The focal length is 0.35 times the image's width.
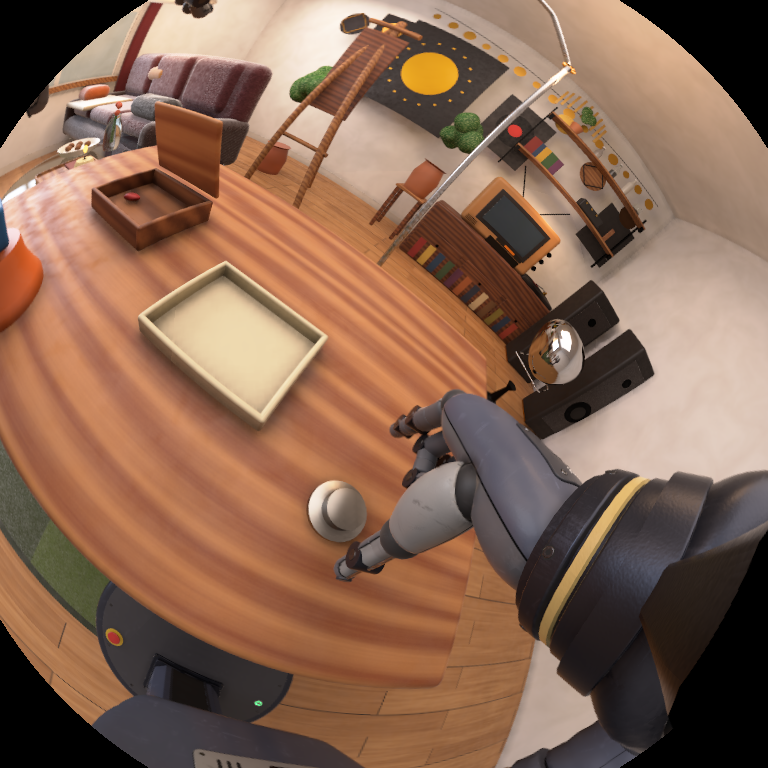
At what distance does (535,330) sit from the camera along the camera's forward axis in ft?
8.663

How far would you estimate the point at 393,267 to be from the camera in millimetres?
2373

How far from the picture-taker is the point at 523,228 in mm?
2180

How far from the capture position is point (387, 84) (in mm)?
1727

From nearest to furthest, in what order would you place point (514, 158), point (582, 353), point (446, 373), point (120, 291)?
point (120, 291)
point (446, 373)
point (582, 353)
point (514, 158)

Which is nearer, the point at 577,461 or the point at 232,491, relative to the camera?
the point at 232,491

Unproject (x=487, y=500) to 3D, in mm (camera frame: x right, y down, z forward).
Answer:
(33, 37, 76)

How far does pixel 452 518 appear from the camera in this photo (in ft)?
0.287

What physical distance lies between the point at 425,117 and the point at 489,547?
360.1 cm

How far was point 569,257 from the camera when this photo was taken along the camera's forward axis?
2.732m

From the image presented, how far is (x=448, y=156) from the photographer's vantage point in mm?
2408

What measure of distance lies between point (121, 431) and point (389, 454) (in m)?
0.261

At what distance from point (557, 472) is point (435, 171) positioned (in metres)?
3.028

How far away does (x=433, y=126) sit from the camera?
2.025 m

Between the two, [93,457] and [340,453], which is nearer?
[93,457]

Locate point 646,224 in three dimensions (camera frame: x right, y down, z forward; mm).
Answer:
(3481, -2115, 1913)

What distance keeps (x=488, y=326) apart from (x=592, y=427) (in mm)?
1659

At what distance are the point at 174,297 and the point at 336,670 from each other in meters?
0.369

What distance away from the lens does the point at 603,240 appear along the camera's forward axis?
6.844 ft

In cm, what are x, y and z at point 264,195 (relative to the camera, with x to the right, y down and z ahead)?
(-23.8, -37.5, 41.3)

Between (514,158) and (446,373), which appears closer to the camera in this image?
(446,373)

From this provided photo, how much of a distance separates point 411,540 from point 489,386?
2.346m

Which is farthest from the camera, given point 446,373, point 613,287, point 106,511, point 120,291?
point 613,287
